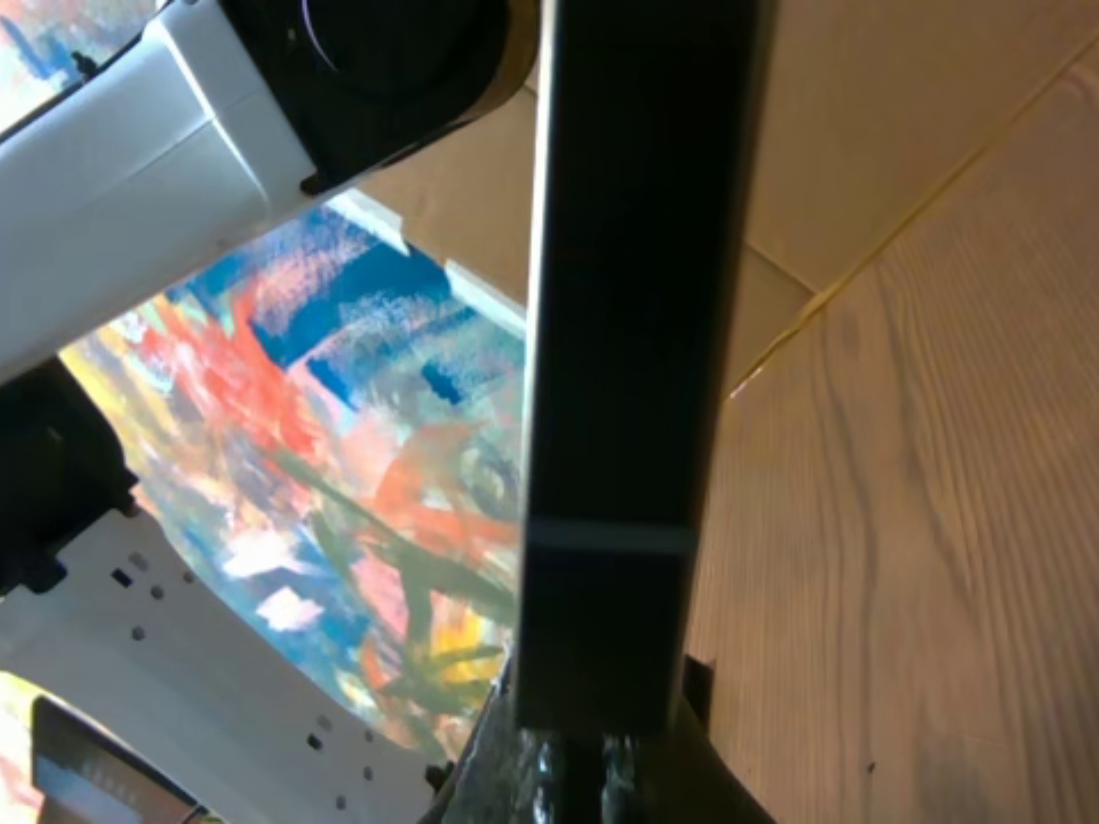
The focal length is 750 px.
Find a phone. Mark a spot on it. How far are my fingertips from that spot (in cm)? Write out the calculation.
Where the fingertips would meet: at (559, 681), depth ≈ 9.5 cm
Phone: at (626, 344), depth ≈ 4.6 cm
Ahead = object depth - fingertip depth = 4.6 - 9.5 = -4.9 cm
Right of the fingertips ≈ 0.4 cm
Down from the fingertips ≈ -3.9 cm
Distance = √(ahead² + right² + down²) = √((-4.9)² + 0.4² + (-3.9)²) = 6.3 cm
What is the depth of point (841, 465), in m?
0.52
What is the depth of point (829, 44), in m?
0.60
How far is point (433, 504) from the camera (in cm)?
104.8
